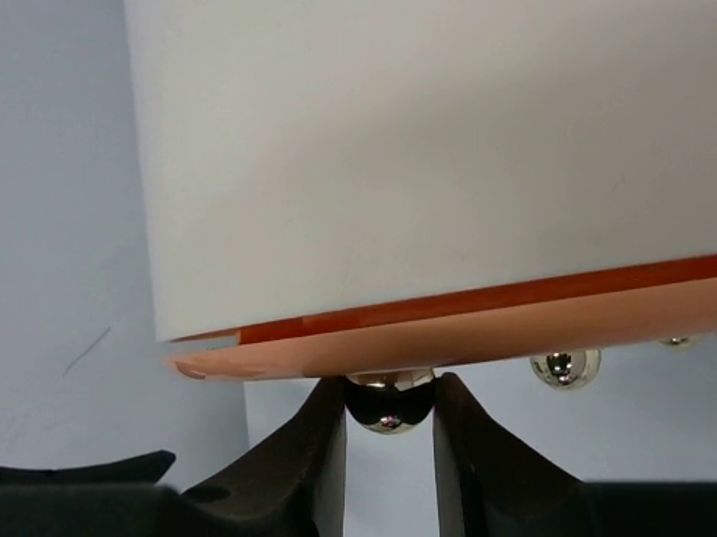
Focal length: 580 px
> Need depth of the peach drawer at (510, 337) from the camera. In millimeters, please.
About 82mm
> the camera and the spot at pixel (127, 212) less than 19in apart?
No
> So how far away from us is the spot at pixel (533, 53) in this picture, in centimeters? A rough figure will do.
About 7cm
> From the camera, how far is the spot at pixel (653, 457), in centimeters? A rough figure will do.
About 29cm
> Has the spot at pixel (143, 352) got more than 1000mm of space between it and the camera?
No
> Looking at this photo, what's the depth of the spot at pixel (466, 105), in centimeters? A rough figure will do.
About 7cm
